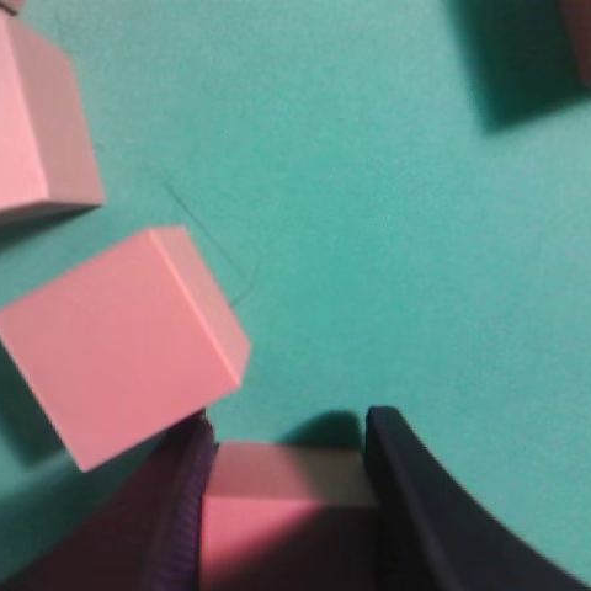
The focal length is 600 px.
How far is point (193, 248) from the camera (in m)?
0.120
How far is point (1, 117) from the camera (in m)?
0.091
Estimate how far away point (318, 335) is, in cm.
12.6
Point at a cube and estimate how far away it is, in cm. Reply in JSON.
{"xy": [132, 341], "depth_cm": 9.7}
